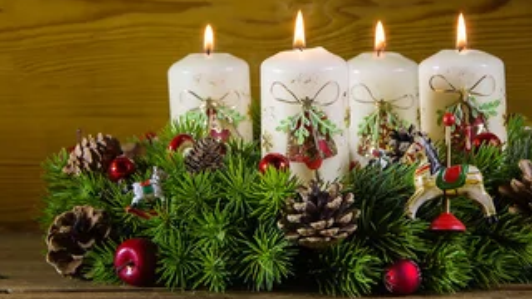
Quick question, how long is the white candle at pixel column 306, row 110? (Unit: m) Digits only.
0.13
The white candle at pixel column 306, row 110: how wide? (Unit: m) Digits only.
0.07
